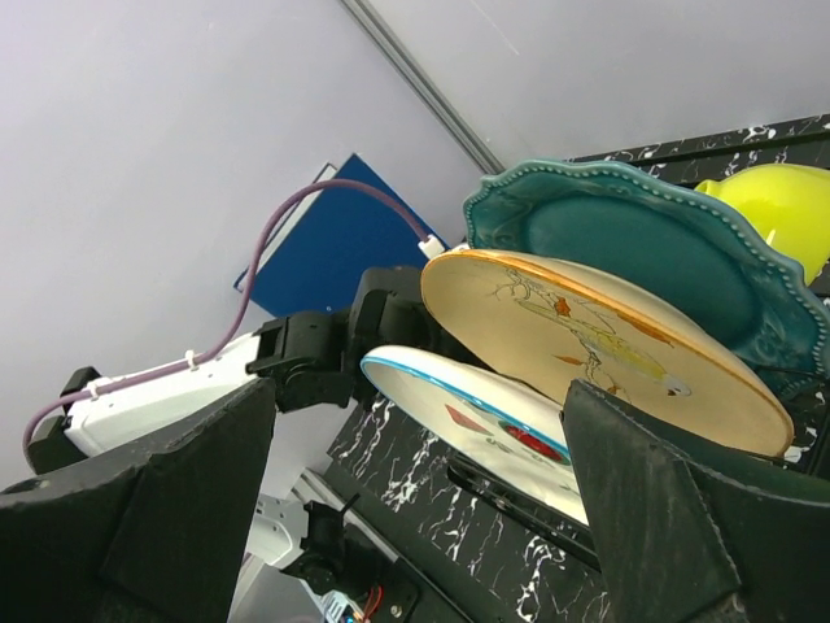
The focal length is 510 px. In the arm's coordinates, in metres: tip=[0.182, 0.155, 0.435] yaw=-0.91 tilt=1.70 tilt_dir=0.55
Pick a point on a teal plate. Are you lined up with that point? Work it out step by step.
Teal plate: at (676, 240)
Where the gripper would land if lowered straight down: below the image
Gap right in the image: about 0.083 m
Gap up in the image: about 0.102 m
Image right, in the arm's axes = (cos(yaw), sin(yaw)) = (cos(-0.91), sin(-0.91)) = (0.614, -0.790)
Image up, in the arm's axes = (-sin(yaw), cos(yaw)) = (0.790, 0.614)
Move = gap right * image right + gap up * image up = 0.083 * (0.614, -0.790) + 0.102 * (0.790, 0.614) = (0.132, -0.003) m
Target = tip + move = (0.182, 0.155) + (0.132, -0.003) = (0.314, 0.152) m
Length of the move = sqrt(0.132^2 + (-0.003)^2) = 0.132 m
Lined up (within 0.02 m)? 0.132 >= 0.02, so no
